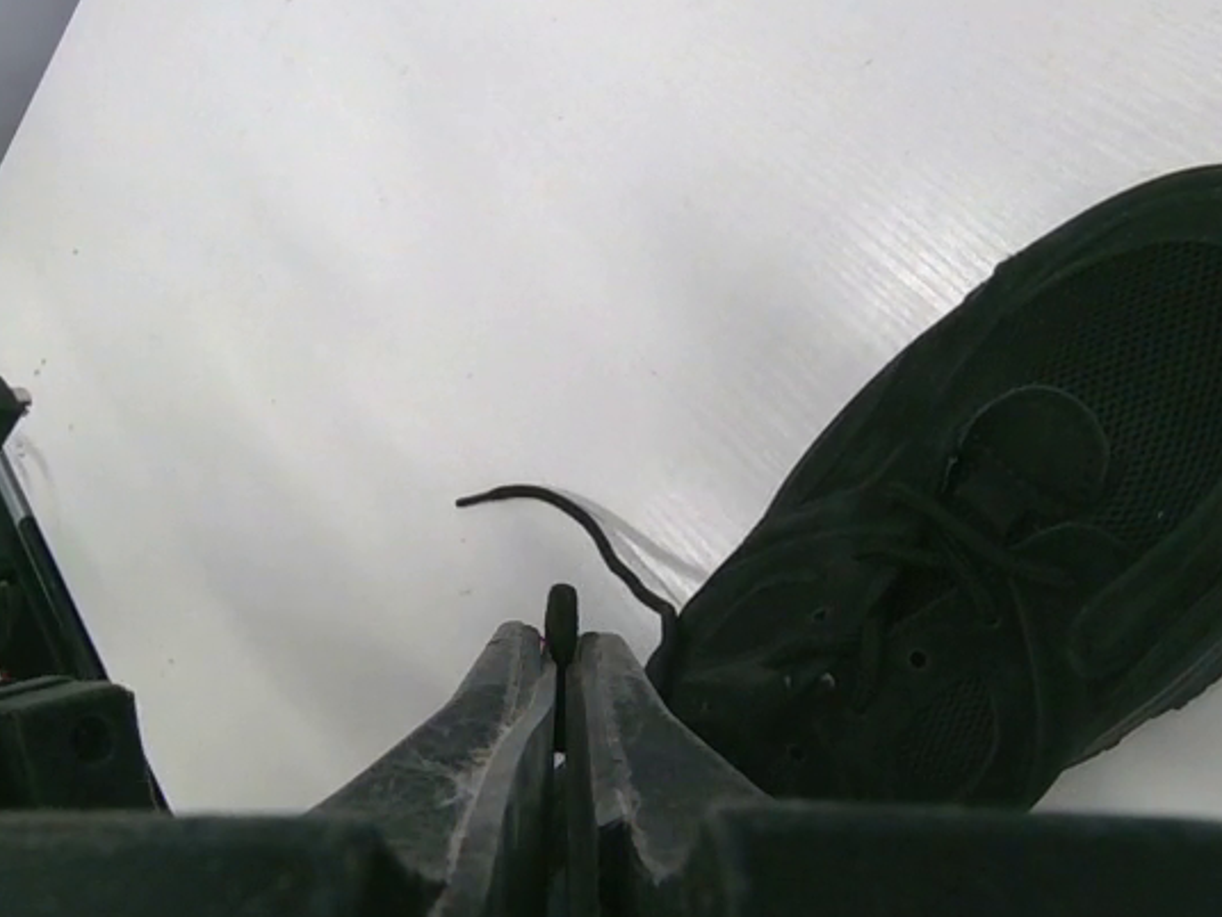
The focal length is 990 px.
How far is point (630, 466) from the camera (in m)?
0.328
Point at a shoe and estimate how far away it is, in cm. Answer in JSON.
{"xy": [1031, 544], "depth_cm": 19.7}
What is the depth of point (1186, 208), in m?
0.198
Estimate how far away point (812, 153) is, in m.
0.302
